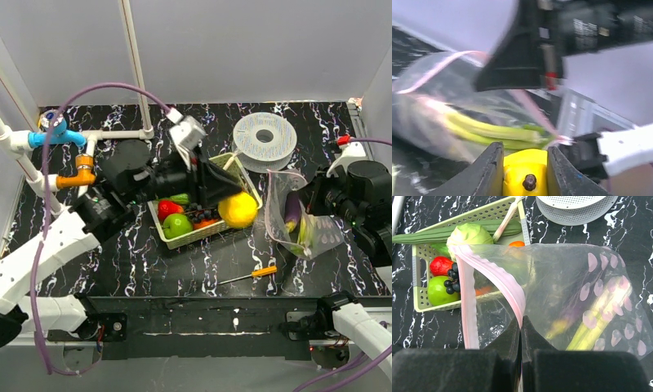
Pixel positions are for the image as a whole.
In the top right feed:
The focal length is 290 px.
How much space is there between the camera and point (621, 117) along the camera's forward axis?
806 mm

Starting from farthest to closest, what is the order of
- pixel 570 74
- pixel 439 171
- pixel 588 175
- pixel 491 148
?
pixel 570 74 > pixel 439 171 > pixel 588 175 > pixel 491 148

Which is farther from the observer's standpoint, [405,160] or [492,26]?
[492,26]

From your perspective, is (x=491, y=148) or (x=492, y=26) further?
(x=492, y=26)

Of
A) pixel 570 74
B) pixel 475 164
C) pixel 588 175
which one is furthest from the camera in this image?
pixel 570 74

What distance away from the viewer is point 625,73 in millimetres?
718

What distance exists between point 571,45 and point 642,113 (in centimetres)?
58.7

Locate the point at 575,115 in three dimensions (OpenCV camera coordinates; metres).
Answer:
(0.138, 0.046, 0.751)

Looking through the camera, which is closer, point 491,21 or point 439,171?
point 439,171

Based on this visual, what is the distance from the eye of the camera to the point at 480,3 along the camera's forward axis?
0.681 m

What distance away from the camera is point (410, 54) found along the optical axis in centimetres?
68.1

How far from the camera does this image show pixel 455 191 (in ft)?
0.272

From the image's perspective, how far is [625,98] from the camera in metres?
0.768

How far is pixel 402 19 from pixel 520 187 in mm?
746

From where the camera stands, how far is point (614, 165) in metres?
0.470

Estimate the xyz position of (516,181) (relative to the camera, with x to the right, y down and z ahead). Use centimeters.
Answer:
(-0.3, 3.6, 12.3)

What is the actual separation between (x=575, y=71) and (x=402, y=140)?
0.446 m

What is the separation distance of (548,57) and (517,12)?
5.1 centimetres

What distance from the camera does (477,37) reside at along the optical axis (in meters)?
0.745

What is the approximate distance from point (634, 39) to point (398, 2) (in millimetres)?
643

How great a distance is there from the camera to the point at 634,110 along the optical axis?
0.788m

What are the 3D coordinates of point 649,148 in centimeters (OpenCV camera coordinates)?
(20.4, 8.2, 45.4)

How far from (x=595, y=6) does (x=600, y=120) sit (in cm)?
53.8
